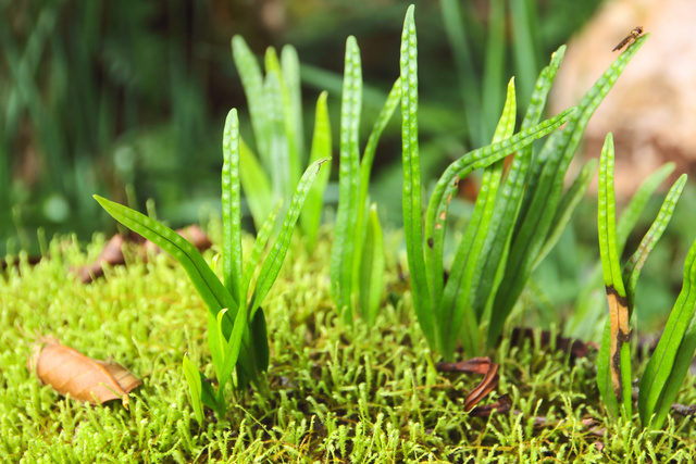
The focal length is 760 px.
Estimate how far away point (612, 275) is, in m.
0.189
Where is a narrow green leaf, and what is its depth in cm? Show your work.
Location: (548, 193)
Edges: (489, 343), (646, 35)
Size in pixels = sqrt((646 - 489)**2 + (343 - 35)**2) = 346 px
Real size ~ 9.7 cm
Depth = focal length * real size / size in pixels = 760 * 9.7 / 346 = 21.3 cm
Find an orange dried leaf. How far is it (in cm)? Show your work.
Location: (82, 374)
Edges: (32, 356), (131, 390)
Size in pixels = sqrt((131 - 32)**2 + (390 - 356)**2) = 105 px
Real size ~ 2.9 cm
Depth = focal length * real size / size in pixels = 760 * 2.9 / 105 = 21.0 cm
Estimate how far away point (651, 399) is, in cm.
19.5
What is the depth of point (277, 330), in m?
0.230
